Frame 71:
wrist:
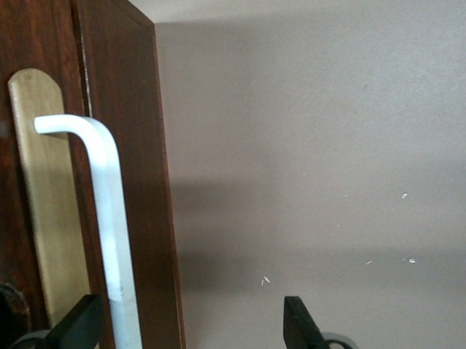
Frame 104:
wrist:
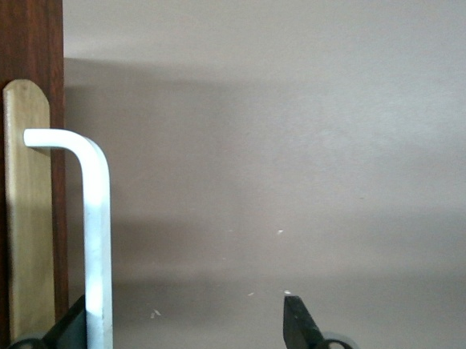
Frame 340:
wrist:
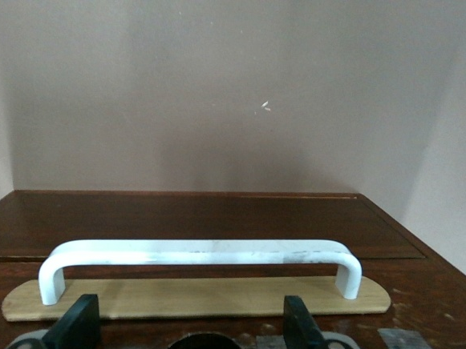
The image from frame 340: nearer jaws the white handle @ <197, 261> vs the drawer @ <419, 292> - the white handle
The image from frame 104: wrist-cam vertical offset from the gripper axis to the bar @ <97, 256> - up 4.0 cm
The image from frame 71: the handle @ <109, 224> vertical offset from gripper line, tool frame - up 5.2 cm
